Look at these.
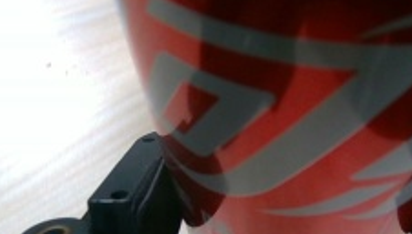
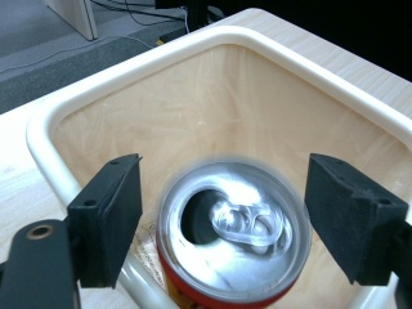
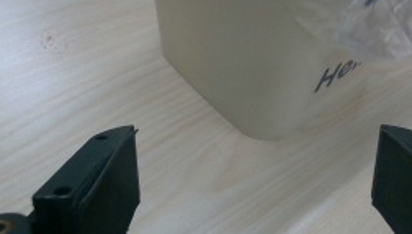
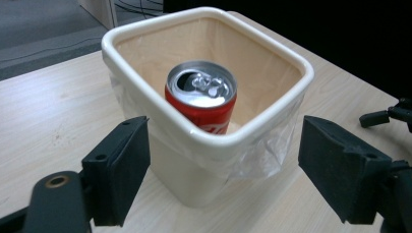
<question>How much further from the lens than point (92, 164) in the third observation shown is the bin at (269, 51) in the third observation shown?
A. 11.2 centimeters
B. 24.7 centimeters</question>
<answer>A</answer>
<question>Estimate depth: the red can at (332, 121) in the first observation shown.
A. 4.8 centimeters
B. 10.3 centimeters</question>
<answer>A</answer>
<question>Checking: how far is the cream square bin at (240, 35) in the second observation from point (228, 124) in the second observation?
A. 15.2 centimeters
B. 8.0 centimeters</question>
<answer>B</answer>
